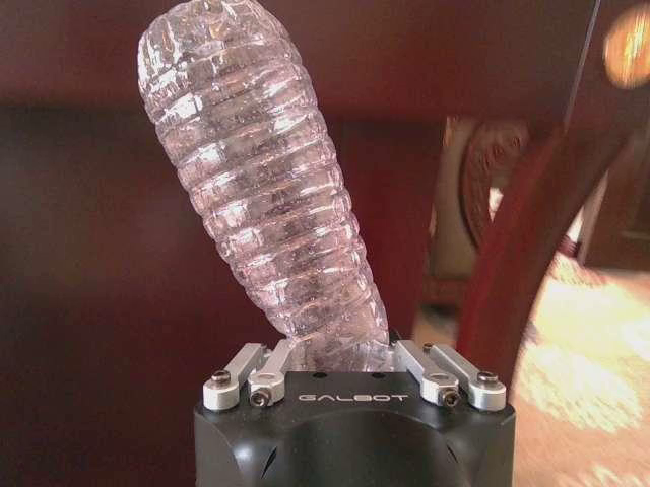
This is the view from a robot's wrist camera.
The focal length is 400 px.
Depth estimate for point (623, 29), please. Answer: Its depth is about 27.0 cm.
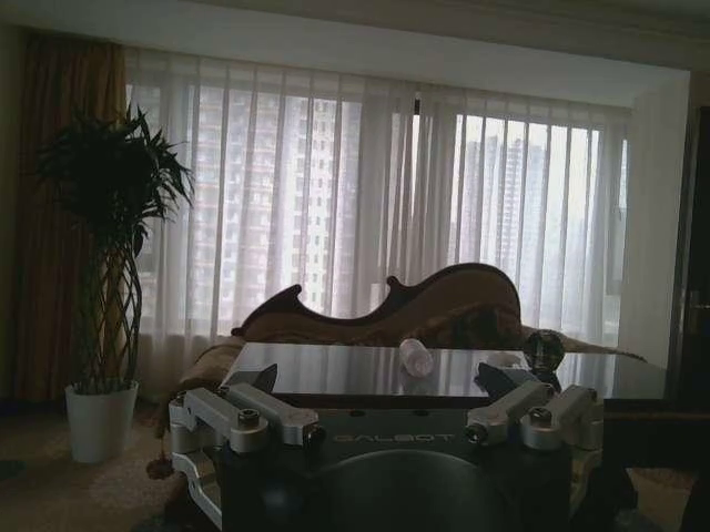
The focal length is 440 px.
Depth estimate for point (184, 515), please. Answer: Its depth is about 152.6 cm.
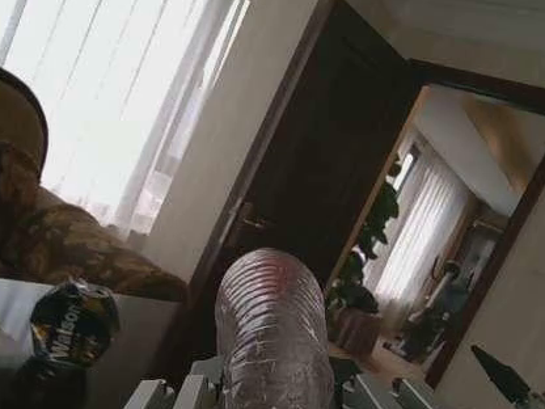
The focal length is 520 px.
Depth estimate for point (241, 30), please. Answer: Its depth is about 267.5 cm.
